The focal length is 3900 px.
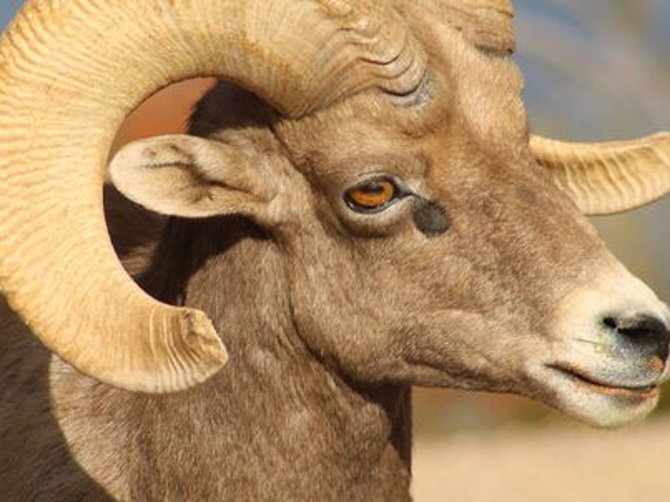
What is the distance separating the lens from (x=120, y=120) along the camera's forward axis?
9.21m

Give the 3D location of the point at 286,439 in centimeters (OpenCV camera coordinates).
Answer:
(-12, 46, 943)

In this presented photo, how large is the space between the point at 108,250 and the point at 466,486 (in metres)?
19.5

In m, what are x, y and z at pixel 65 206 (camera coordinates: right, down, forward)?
(-0.62, -0.10, 9.00)

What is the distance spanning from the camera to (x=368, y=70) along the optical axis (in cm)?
919

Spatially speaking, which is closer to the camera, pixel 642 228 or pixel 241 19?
pixel 241 19

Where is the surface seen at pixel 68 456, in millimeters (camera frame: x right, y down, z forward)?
(-667, 515, 9789)

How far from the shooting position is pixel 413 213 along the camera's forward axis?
922cm

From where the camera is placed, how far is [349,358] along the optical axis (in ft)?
30.7

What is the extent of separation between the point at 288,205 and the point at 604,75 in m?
28.0

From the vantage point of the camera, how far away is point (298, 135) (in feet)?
30.8

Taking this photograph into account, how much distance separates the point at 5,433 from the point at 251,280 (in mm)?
890

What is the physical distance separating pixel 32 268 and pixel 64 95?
44cm

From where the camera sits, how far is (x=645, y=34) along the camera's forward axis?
3949 cm

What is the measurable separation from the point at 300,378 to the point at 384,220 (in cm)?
52

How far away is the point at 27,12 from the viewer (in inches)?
351

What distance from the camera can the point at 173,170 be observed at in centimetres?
935

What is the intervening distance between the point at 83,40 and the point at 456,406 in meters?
36.3

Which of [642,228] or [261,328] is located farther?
[642,228]

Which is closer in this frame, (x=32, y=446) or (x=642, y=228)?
(x=32, y=446)

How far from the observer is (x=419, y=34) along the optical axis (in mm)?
9685
